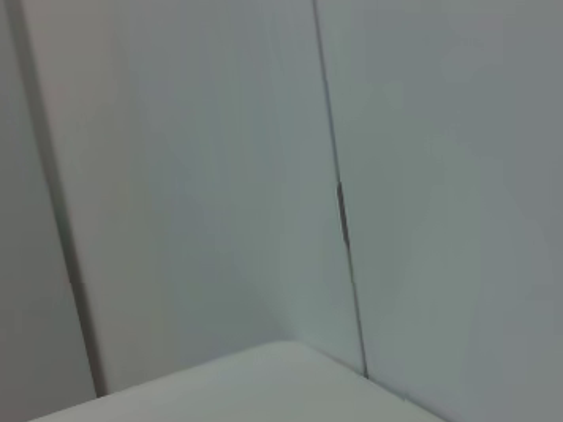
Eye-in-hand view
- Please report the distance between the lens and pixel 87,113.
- around 111.0 cm
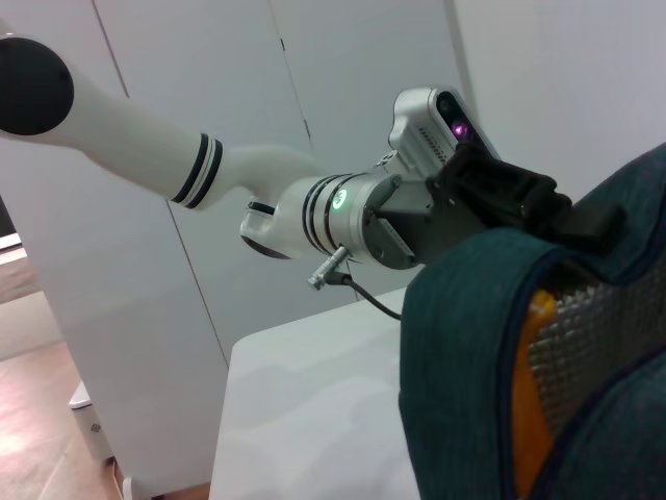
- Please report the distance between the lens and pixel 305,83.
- around 144.2 cm
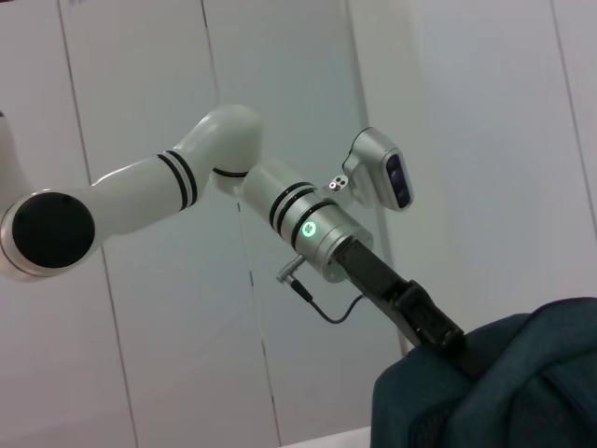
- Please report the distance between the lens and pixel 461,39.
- around 93.6 cm
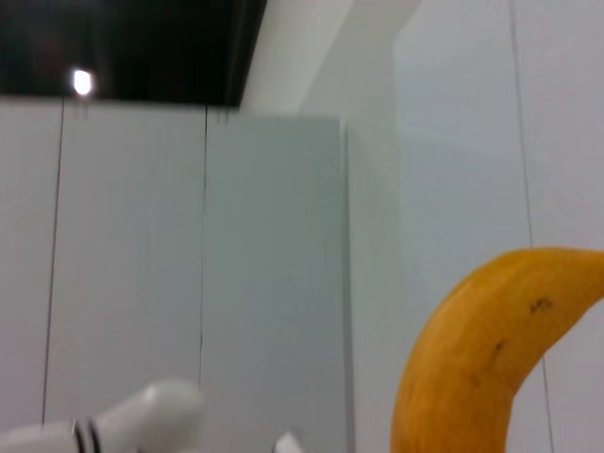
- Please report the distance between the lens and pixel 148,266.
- around 149.5 cm
